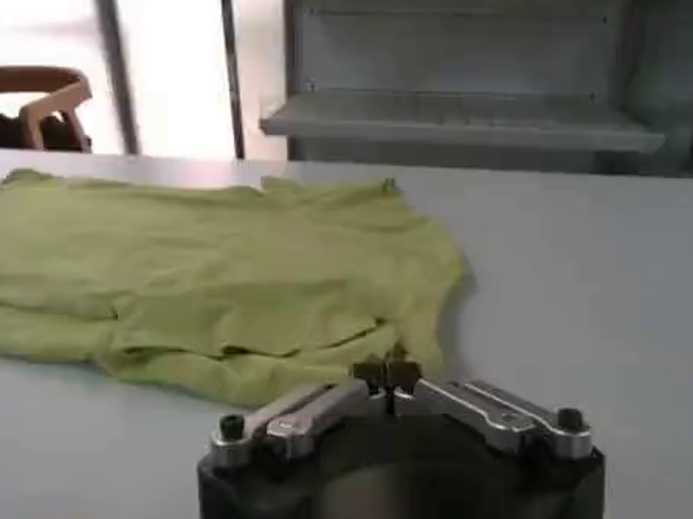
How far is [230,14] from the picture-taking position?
1.020m

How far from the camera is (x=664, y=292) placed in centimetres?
37.5

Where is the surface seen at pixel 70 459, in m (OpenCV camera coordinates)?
(-0.130, 0.095, 0.247)

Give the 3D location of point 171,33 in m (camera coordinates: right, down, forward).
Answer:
(-0.590, -0.764, 1.759)

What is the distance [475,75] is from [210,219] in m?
1.164

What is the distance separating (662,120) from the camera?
114.8 centimetres

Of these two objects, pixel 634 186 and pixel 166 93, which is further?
pixel 166 93

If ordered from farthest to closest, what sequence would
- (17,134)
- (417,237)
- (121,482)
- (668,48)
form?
1. (17,134)
2. (668,48)
3. (417,237)
4. (121,482)

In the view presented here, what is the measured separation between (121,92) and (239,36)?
21.82 inches

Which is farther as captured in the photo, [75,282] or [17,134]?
[17,134]

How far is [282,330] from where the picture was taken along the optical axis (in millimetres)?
335

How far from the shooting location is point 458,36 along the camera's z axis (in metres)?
1.401

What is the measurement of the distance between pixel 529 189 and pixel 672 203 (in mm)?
152

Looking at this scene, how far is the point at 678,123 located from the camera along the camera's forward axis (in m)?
1.078

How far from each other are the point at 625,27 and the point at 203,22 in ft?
4.221

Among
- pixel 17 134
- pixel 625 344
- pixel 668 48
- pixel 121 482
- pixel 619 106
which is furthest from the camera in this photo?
pixel 17 134

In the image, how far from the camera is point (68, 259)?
42.8 cm

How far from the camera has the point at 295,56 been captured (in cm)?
149.7

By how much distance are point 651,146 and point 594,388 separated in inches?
40.51

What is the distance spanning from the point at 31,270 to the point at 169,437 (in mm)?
232

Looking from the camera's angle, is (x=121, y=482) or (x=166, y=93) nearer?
(x=121, y=482)

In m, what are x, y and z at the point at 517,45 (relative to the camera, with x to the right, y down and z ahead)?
(0.470, -0.587, 1.385)

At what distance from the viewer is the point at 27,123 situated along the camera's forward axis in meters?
1.448
